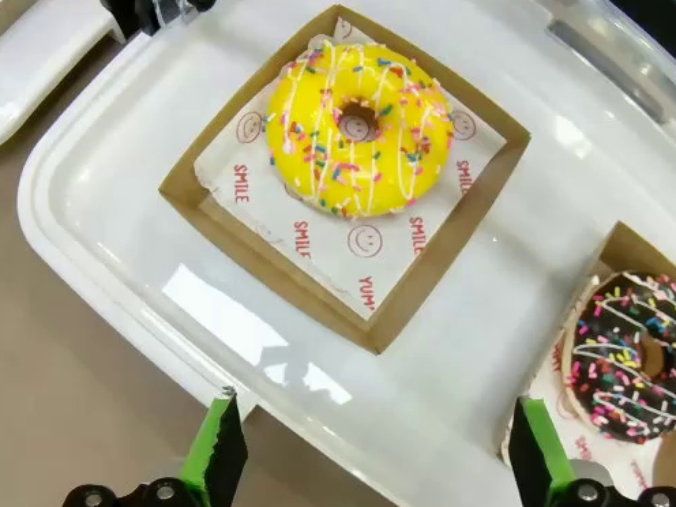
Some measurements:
Could you tell me the width of the sprinkled donut @ 360,127? Reply in plain English.
I'd say 8.9 centimeters.
Tell me how wide the cardboard box @ 181,188 is. Reply in plain English.
13.5 centimeters
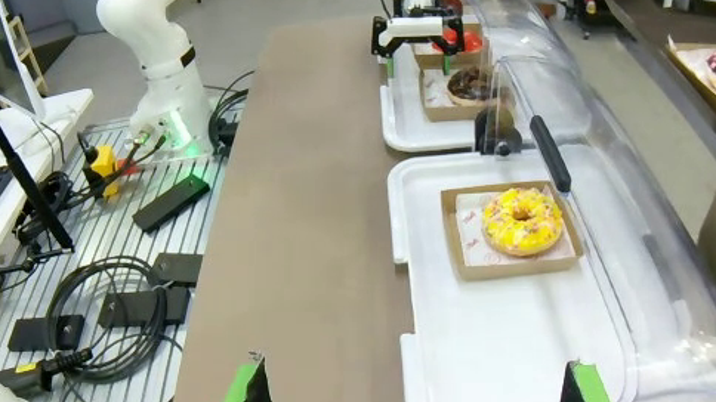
Could you tell me the width of the yellow donut? Reply in plain English.
I'd say 9.3 centimeters.
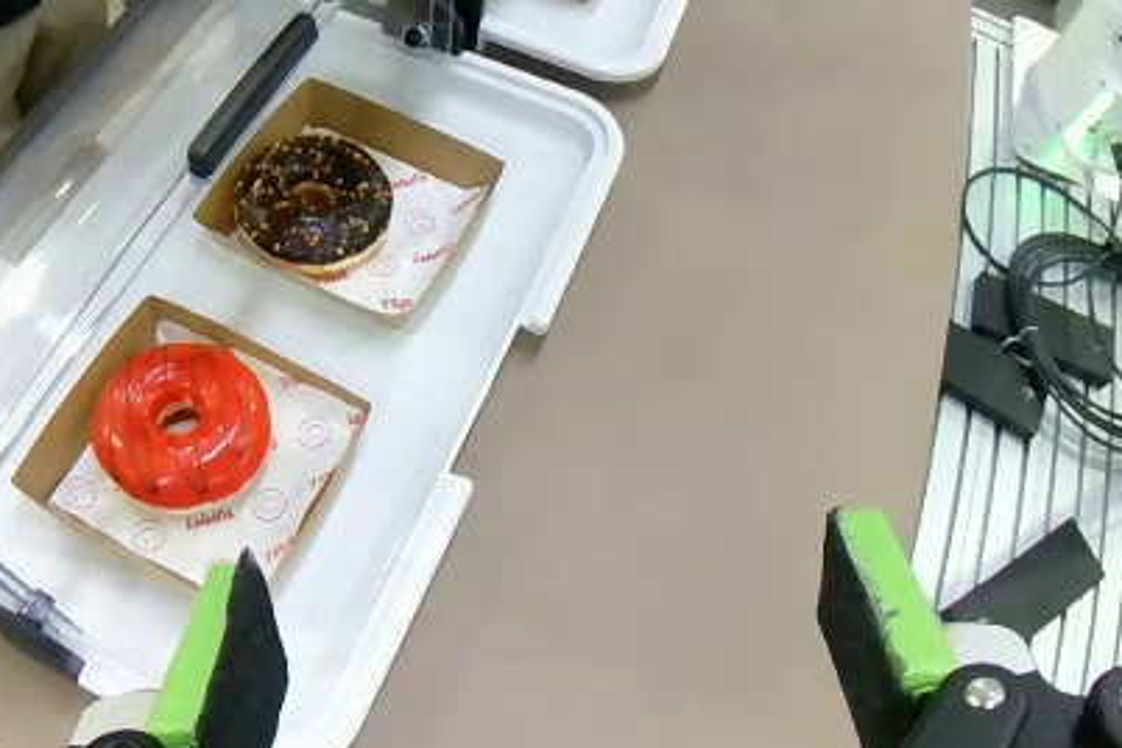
Could you tell me the width of the red donut @ 182,420? Reply in plain English.
I'd say 9.1 centimeters.
